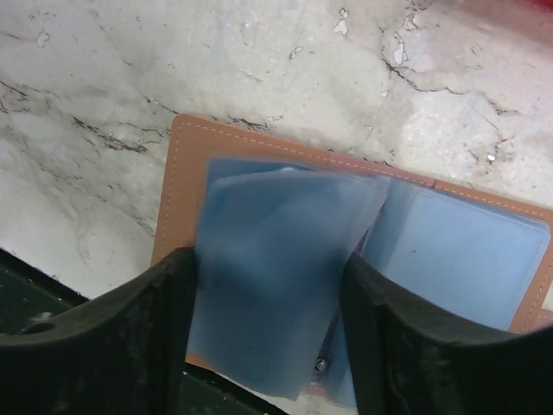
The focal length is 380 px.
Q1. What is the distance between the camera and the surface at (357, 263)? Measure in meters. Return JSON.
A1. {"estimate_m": 0.122}

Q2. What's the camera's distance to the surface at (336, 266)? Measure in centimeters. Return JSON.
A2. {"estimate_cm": 13.7}

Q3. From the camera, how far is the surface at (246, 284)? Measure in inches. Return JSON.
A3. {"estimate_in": 5.5}

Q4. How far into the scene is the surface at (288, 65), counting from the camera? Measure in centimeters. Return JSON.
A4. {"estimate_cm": 13.7}

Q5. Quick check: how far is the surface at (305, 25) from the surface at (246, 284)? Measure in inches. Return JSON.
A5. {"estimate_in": 3.8}

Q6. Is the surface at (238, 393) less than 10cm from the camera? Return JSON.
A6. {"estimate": false}

